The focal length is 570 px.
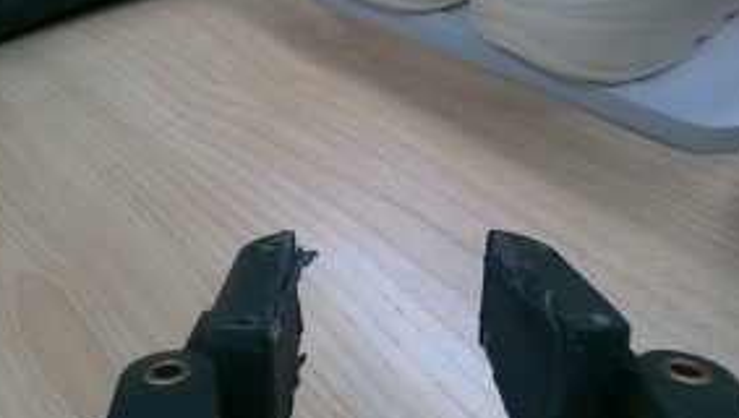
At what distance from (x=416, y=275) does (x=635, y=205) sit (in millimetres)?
78

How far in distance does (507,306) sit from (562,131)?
147mm

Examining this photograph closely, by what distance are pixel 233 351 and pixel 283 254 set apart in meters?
0.025

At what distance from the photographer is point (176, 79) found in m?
0.296

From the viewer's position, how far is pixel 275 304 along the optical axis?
0.078 metres

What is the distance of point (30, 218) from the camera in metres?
0.259

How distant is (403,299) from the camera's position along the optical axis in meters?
0.194

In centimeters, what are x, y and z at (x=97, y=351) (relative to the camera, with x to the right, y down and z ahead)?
(-10.3, 5.4, 20.8)

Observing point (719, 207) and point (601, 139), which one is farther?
point (601, 139)

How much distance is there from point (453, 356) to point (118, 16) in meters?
0.294

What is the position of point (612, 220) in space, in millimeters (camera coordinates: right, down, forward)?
(82, 4, 195)

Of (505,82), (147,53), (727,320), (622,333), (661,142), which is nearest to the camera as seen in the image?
(622,333)

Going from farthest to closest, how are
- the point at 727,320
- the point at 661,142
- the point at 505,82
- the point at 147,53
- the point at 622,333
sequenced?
the point at 147,53 → the point at 505,82 → the point at 661,142 → the point at 727,320 → the point at 622,333

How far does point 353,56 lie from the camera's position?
276 mm

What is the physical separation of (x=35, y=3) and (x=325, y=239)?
0.262m

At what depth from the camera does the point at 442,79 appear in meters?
0.253

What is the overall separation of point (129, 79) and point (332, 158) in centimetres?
14.0

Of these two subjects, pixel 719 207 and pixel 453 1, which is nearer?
pixel 719 207

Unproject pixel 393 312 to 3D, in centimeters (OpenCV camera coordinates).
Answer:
(0.8, 3.5, 19.2)

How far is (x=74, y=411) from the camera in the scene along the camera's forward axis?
0.195m

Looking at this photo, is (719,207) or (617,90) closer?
(719,207)

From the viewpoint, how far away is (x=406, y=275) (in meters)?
0.199

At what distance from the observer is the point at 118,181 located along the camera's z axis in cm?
26.0
